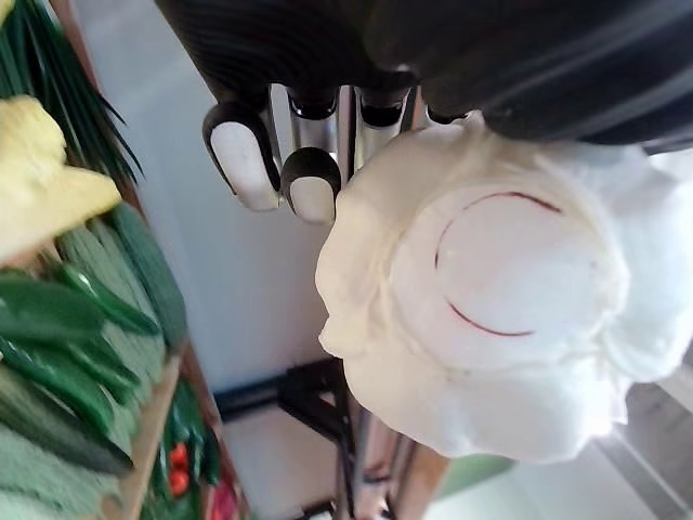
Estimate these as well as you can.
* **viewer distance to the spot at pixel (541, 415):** 7 centimetres
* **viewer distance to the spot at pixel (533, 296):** 6 centimetres
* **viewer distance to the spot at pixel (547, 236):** 6 centimetres
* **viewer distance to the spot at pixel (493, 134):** 6 centimetres
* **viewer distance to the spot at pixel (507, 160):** 6 centimetres
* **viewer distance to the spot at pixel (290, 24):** 6 centimetres
